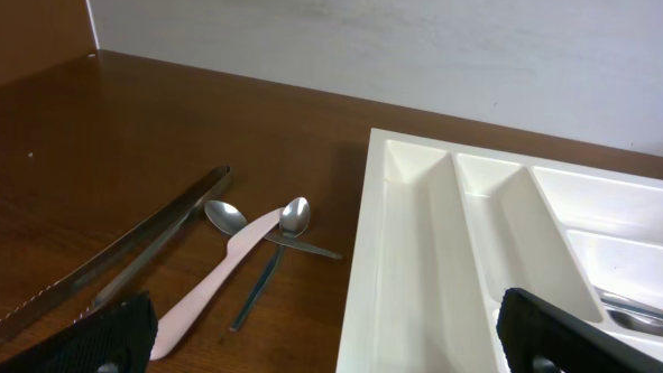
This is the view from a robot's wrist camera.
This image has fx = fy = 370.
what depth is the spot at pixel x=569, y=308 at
27.3 centimetres
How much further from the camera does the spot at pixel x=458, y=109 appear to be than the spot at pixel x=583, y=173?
19.2 centimetres
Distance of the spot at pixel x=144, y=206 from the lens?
34.4 centimetres
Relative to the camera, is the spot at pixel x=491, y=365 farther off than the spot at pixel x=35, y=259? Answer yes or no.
no
